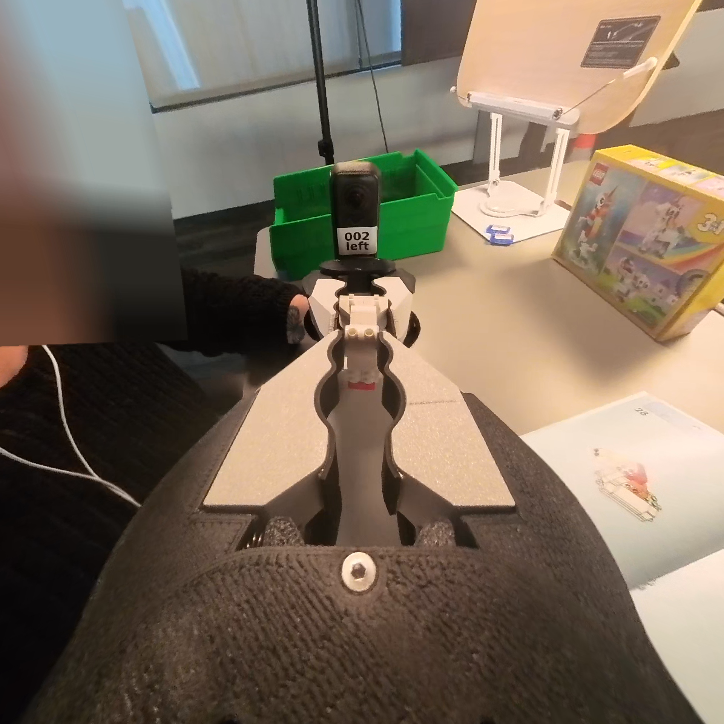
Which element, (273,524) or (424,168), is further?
(424,168)

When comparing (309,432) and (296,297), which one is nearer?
(309,432)

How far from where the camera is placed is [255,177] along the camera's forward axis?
2.496 m

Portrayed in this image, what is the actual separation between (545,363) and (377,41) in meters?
2.802

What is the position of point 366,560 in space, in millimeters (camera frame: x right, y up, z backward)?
(1, -34, -52)

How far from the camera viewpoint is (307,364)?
0.109 metres

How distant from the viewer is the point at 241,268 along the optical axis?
2097mm

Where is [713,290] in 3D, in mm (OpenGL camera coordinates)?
(342, 70, -296)

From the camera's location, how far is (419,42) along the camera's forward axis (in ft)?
3.529

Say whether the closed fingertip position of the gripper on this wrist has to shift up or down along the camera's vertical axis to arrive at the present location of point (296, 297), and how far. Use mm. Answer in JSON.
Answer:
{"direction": "up", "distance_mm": 66}

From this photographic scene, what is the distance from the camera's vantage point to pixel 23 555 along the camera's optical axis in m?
0.175

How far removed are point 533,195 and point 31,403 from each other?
0.766 m

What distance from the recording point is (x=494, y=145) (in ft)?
1.845

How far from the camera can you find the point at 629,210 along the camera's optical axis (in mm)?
338

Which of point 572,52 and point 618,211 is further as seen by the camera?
point 572,52

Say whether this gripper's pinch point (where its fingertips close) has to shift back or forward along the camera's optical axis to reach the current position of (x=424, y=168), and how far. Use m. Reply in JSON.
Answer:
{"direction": "forward", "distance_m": 0.402}

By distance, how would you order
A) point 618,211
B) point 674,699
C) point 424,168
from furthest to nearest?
point 424,168, point 618,211, point 674,699

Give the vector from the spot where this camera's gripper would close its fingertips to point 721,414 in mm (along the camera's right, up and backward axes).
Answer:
(337, -62, -131)

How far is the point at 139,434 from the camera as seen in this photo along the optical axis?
0.837 feet

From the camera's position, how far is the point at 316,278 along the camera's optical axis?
0.268 m

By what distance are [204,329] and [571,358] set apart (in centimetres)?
44.6

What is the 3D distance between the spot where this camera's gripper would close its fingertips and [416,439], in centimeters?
8.2

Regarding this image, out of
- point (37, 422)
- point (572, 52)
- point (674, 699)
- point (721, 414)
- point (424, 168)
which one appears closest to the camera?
point (674, 699)

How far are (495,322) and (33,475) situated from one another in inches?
17.66

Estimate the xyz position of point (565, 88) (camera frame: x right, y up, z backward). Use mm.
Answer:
(266, 359, -398)

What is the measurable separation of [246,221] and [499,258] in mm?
2589

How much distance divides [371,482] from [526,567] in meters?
0.244
